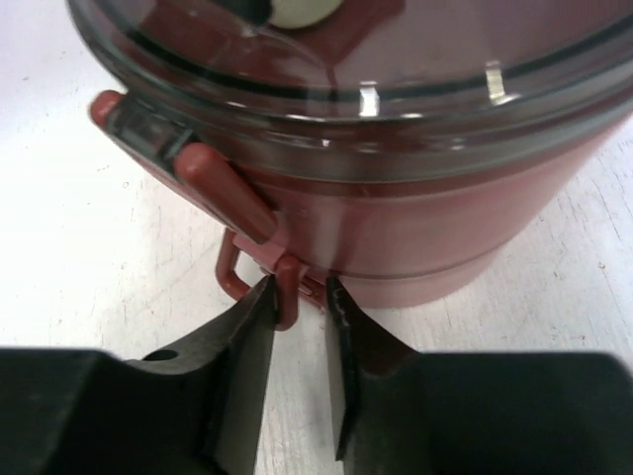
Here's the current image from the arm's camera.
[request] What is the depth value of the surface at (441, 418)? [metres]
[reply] 0.031 metres
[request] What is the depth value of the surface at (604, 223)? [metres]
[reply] 0.190 metres
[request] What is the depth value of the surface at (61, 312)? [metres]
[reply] 0.223 metres
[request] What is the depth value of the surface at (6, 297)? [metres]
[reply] 0.232 metres
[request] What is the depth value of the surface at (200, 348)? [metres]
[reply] 0.080 metres
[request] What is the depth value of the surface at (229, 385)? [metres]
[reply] 0.075 metres
